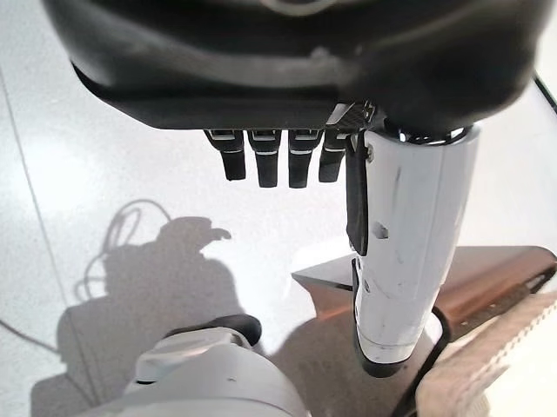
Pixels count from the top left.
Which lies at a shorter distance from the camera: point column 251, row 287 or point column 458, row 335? point column 458, row 335
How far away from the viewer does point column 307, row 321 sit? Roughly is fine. approx. 0.61 m
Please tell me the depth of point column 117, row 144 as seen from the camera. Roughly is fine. approx. 0.58 m
